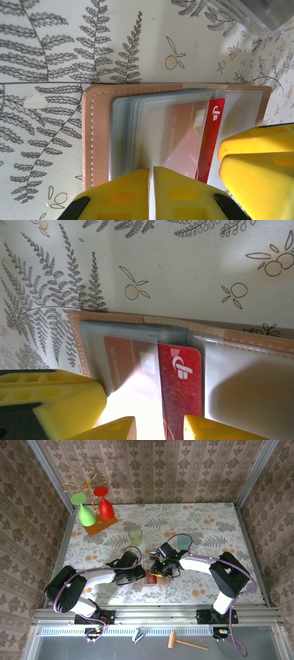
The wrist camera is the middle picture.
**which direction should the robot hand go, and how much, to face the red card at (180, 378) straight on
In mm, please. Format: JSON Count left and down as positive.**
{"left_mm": -9, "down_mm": -21}

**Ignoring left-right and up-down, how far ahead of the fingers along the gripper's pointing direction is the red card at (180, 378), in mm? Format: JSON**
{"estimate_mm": 7}

